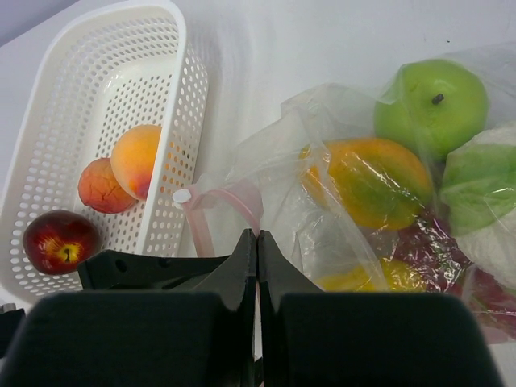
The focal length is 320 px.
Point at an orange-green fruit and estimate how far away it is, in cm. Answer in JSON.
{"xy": [380, 181], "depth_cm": 22.0}
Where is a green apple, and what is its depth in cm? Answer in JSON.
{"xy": [432, 109], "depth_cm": 22.1}
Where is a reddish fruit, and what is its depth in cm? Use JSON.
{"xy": [61, 238], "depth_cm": 35.5}
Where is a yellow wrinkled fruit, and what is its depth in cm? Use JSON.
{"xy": [401, 278], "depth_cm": 22.7}
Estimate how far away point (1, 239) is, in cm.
37.2
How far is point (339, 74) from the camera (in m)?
0.33
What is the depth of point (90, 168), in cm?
36.5
